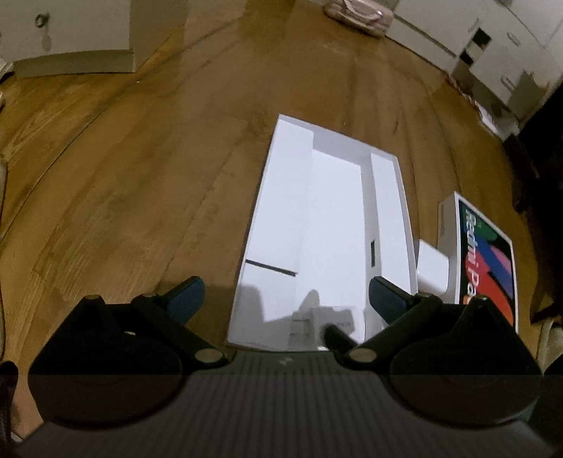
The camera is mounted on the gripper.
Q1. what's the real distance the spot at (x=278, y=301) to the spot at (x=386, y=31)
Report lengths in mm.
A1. 1136 millimeters.

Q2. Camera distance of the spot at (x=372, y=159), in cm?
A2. 32.0 centimeters.

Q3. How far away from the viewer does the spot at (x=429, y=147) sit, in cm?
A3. 46.1 centimeters.

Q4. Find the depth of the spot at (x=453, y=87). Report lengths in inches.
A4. 34.0 inches.

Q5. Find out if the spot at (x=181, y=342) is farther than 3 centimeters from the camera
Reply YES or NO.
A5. YES.

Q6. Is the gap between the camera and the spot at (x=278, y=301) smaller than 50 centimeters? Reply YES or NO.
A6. YES.

